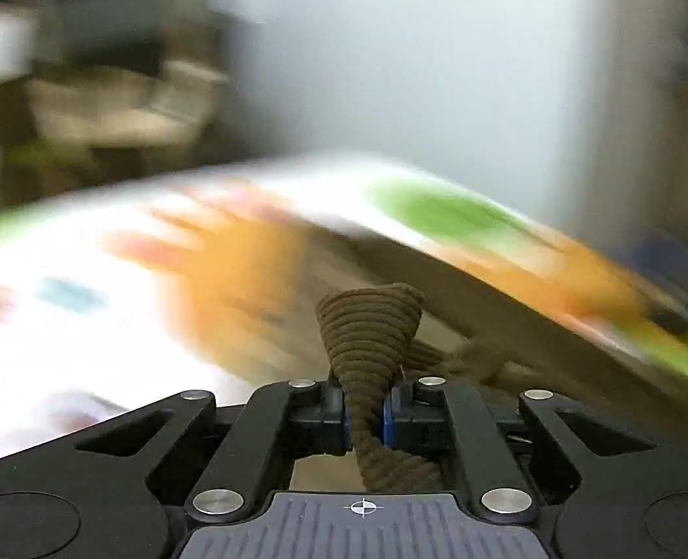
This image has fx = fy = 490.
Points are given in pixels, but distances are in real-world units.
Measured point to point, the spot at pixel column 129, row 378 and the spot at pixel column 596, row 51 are 76.1 cm apart.
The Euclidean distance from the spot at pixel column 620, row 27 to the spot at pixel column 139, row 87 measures 105.9 cm.
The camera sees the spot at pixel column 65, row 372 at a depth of 33.5 cm.
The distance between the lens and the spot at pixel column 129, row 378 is 33.7 cm.
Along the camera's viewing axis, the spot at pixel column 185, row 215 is 49.6 cm out.
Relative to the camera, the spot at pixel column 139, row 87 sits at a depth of 107.1 cm.
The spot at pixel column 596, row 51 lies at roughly 63.4 cm from the camera.
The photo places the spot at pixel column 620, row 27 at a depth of 61.7 cm.
